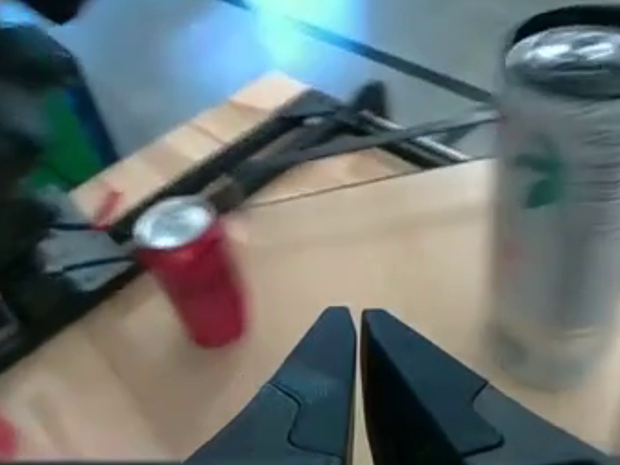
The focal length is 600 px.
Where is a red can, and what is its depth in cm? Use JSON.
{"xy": [179, 235], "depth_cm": 42.9}
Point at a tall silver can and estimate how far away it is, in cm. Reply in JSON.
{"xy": [595, 58], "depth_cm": 17.6}
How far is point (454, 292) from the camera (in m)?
0.317
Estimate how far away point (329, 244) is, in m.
0.358
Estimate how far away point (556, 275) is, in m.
0.212
